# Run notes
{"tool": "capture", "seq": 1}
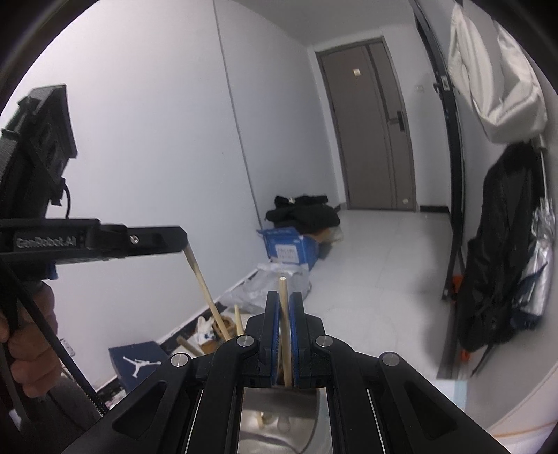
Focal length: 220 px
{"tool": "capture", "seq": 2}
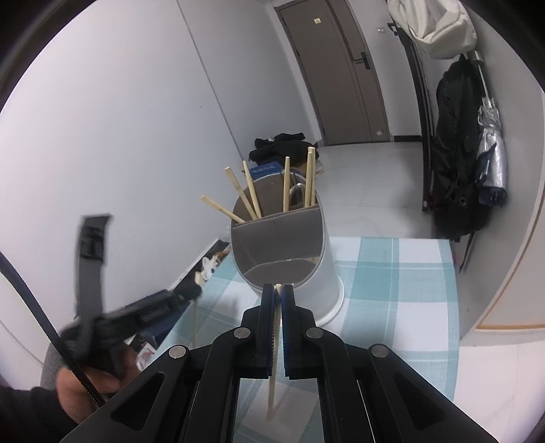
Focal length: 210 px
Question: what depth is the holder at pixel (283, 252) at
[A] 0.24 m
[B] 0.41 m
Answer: [A] 0.24 m

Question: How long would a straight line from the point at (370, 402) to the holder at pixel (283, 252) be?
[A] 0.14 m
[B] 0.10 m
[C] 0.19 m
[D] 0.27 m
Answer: [C] 0.19 m

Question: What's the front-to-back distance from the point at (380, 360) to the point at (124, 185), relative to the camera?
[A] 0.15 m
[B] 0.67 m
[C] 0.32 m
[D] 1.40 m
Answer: [B] 0.67 m

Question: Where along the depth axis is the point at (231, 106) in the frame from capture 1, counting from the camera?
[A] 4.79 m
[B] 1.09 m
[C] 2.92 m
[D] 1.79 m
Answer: [B] 1.09 m

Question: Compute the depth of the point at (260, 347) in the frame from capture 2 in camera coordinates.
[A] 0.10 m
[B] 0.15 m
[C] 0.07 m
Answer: [C] 0.07 m

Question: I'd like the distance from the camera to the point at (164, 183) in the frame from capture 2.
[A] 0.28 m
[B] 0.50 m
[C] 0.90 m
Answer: [C] 0.90 m

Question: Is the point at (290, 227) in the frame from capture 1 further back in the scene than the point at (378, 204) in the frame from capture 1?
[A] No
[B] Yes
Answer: [A] No

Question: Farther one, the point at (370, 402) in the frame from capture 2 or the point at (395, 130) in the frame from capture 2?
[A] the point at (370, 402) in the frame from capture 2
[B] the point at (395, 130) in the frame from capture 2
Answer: [B] the point at (395, 130) in the frame from capture 2

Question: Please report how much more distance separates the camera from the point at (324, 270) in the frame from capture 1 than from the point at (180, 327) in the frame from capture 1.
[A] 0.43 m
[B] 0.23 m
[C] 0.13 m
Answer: [A] 0.43 m

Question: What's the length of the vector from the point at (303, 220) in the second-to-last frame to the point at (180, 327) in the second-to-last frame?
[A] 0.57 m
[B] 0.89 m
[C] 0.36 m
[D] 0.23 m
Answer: [B] 0.89 m

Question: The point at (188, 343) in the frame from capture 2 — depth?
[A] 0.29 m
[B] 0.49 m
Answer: [A] 0.29 m

